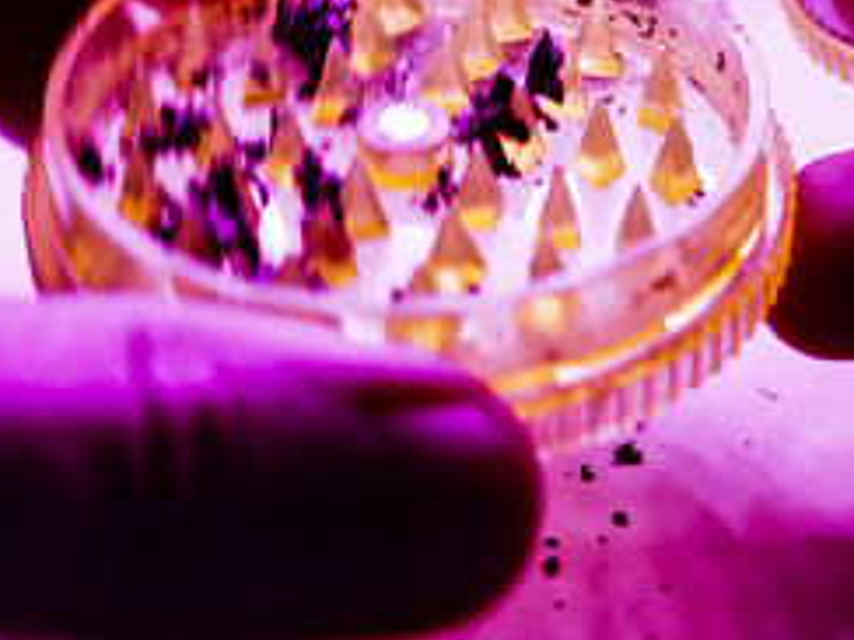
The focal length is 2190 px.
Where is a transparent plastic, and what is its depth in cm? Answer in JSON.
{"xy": [530, 271], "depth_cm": 16.9}
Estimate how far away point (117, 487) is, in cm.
14.3
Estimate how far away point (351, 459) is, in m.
0.147
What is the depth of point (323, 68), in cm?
19.6
